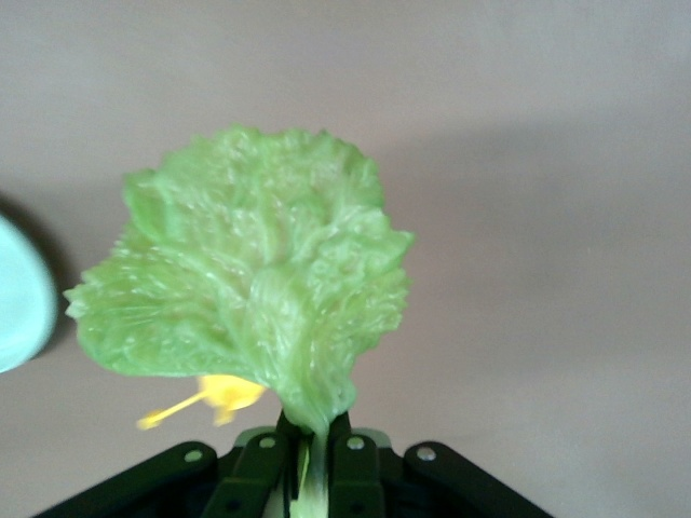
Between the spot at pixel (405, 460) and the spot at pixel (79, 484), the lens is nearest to the spot at pixel (405, 460).
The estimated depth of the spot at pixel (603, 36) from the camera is 351 millimetres.
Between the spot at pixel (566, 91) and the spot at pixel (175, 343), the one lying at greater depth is the spot at pixel (566, 91).
